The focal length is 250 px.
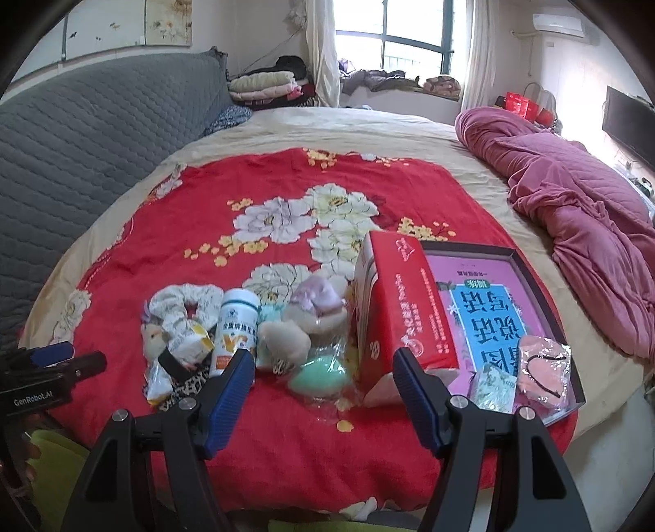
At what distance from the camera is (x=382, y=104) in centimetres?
223.2

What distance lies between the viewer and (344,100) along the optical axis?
7.291ft

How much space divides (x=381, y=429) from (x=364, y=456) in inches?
1.43

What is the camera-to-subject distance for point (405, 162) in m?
0.66

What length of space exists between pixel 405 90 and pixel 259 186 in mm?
2705

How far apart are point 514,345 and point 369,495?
265mm

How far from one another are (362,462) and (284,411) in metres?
0.09

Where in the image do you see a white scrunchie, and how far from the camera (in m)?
[186,301], 0.289 m

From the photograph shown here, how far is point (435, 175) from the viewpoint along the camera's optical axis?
60.7 centimetres

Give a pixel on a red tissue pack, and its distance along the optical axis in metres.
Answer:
(403, 315), 0.211 metres

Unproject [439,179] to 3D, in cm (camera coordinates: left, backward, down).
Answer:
(-31.4, -59.5, -29.3)

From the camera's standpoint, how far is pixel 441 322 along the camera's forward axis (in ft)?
0.69

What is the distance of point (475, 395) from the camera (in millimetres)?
212

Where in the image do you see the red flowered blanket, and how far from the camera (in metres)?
(287, 197), 0.512 metres

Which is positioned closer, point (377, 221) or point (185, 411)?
point (185, 411)

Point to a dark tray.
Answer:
[544, 300]

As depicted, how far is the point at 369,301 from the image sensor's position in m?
0.24

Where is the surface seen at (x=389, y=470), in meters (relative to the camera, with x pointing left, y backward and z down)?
(-0.057, -0.174, 0.164)

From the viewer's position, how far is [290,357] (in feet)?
0.72

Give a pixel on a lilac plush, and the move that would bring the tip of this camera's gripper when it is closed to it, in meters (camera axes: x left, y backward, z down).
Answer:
(317,305), offset (0.008, -0.104, -0.019)

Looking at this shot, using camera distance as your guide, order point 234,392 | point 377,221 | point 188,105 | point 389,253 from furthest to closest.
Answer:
point 188,105 → point 377,221 → point 389,253 → point 234,392

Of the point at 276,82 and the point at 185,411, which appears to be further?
the point at 276,82

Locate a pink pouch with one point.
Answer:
[543,370]
